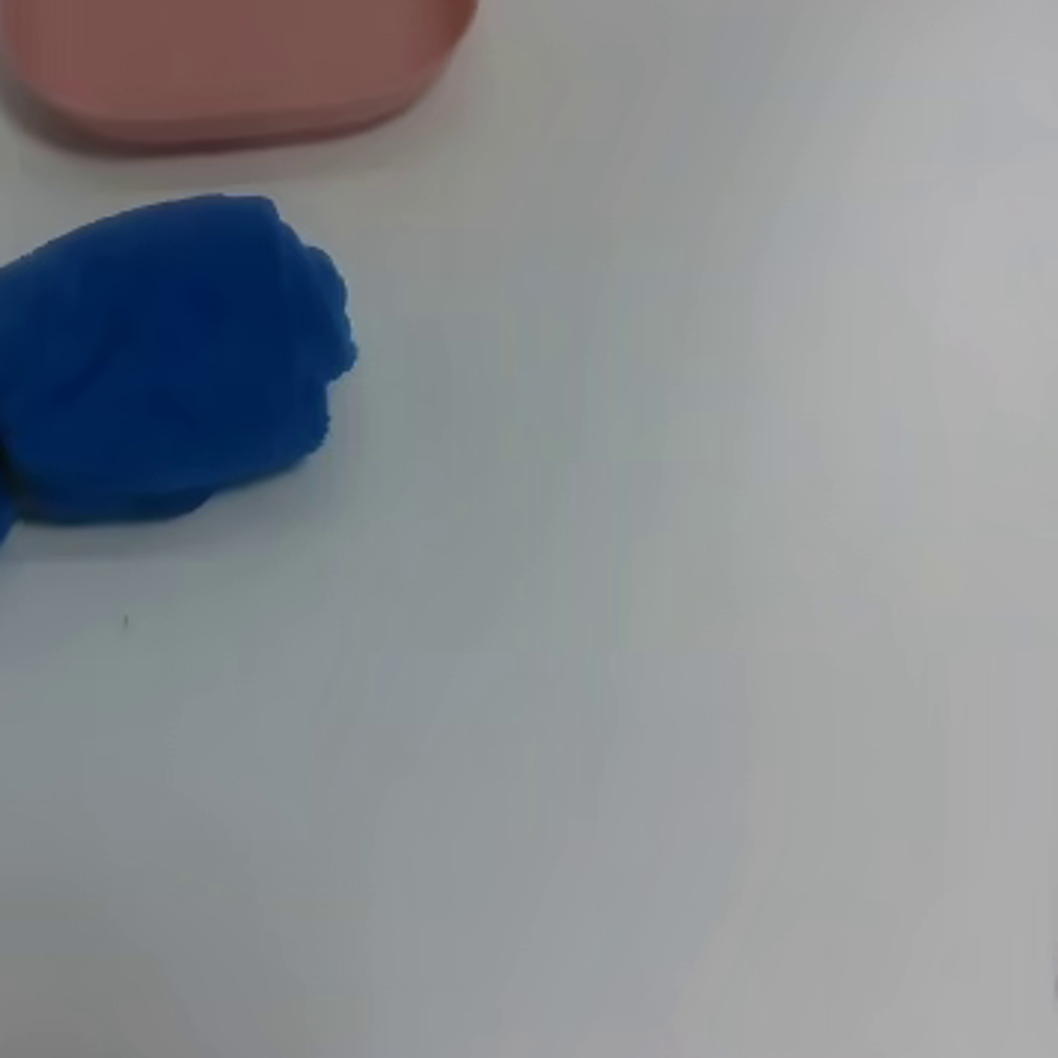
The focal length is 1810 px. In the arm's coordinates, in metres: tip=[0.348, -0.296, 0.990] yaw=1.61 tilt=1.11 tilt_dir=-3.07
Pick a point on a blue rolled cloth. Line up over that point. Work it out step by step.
Blue rolled cloth: at (1, 426)
Where the gripper would land: below the picture
Error right in the picture ≈ -0.073 m
Error up in the picture ≈ 0.205 m
Picture right, in the arm's axes = (cos(yaw), sin(yaw)) = (cos(1.61), sin(1.61)) = (-0.039, 0.999)
Picture up, in the arm's axes = (-sin(yaw), cos(yaw)) = (-0.999, -0.039)
Move = error right × picture right + error up × picture up = -0.073 × (-0.039, 0.999) + 0.205 × (-0.999, -0.039) = (-0.202, -0.081) m
Target = tip + move = (0.348, -0.296) + (-0.202, -0.081) = (0.146, -0.377) m
Distance to move = √((-0.202)² + (-0.081)²) = 0.218 m
Lined up before the move (within 0.02 m)? 0.218 ≥ 0.02, so no
